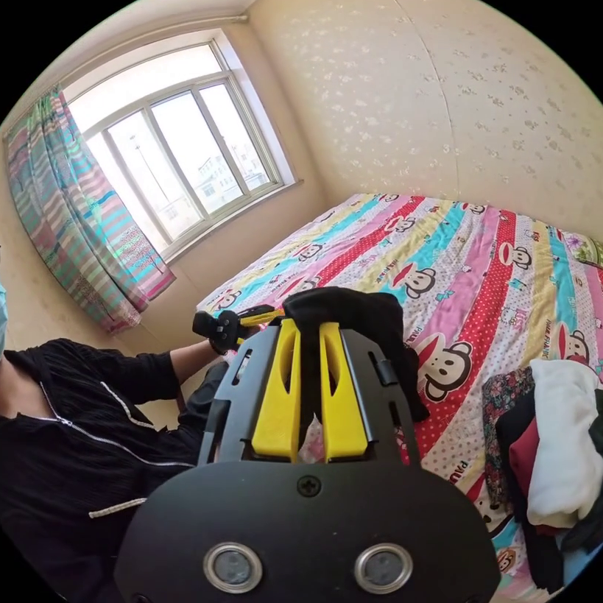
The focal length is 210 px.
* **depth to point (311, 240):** 1.21 m
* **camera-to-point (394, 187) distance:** 1.33 m
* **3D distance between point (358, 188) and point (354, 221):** 0.59 m
